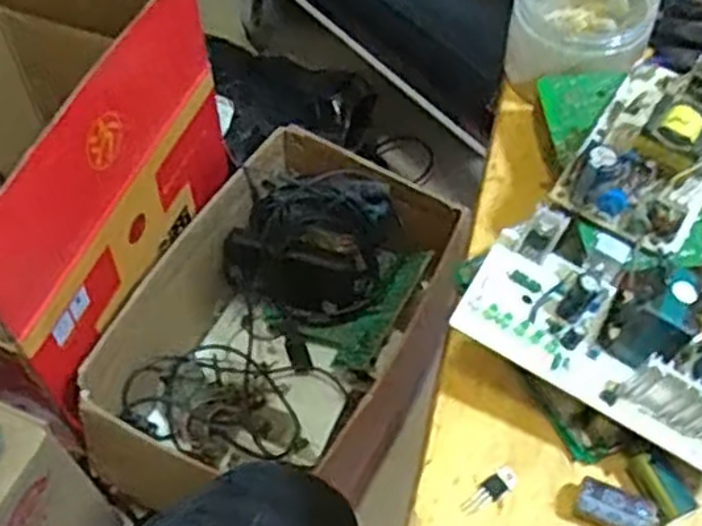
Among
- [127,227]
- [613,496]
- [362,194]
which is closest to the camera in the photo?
[613,496]

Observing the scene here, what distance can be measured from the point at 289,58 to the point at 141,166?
485mm

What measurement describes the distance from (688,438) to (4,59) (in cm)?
85.0

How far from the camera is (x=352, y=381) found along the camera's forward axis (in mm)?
980

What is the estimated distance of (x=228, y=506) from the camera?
51.3 cm

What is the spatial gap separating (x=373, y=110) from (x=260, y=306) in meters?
0.336

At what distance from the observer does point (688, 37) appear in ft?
1.785

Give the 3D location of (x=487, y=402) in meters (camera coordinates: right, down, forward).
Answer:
(0.069, 0.071, 0.431)

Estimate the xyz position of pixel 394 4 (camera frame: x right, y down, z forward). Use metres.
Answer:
(0.056, -0.333, 1.095)

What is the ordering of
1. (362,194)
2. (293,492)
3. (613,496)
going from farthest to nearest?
1. (362,194)
2. (293,492)
3. (613,496)

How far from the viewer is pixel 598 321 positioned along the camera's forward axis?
16.19 inches

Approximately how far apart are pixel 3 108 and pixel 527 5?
679mm

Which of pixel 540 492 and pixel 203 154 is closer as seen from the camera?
pixel 540 492

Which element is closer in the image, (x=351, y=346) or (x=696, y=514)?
(x=696, y=514)

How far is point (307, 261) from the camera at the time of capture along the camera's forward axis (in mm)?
974

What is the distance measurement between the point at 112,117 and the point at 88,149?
36 mm

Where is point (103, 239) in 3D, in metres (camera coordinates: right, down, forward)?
(-0.242, -0.023, 0.829)

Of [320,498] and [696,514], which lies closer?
[696,514]

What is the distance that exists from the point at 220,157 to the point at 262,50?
0.906ft

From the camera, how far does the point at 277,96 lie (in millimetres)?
1206

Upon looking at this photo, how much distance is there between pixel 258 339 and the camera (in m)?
1.009

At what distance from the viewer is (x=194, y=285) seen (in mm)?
954

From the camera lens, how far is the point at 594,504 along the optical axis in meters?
0.381
